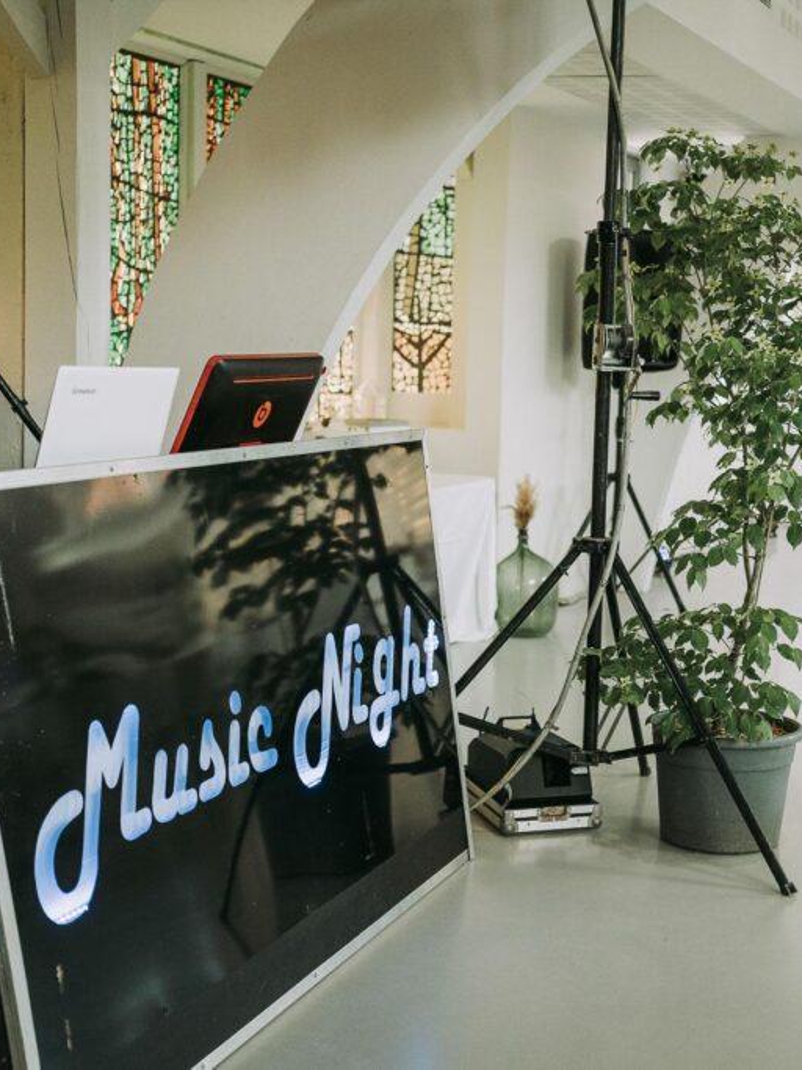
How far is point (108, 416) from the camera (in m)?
2.797
